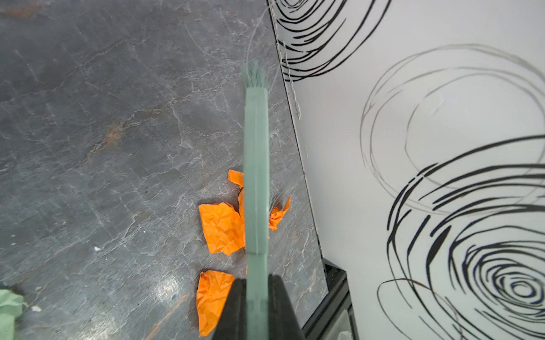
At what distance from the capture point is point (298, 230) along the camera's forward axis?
35.7 cm

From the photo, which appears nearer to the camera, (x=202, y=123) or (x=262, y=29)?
(x=202, y=123)

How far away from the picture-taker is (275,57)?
335 mm

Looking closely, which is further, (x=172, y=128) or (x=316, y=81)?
(x=316, y=81)

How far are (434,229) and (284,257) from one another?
0.714ft

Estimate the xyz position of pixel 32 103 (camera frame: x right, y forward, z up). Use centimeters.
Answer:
(-18.1, 14.6, 4.7)

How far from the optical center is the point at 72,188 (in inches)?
6.34

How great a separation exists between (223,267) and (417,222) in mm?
289

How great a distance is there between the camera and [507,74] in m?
0.240

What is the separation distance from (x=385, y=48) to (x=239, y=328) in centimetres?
35.0

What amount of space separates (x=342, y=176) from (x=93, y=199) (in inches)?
14.08

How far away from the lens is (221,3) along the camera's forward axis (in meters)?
0.267

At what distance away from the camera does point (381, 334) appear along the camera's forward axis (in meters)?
0.443

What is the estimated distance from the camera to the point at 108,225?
0.582 ft

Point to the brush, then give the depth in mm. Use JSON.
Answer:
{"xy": [256, 174], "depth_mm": 77}

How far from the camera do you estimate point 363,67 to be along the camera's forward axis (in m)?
0.325

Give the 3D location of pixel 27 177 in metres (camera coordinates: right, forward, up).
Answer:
(-0.180, 0.143, -0.005)

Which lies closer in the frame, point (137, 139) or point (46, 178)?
point (46, 178)
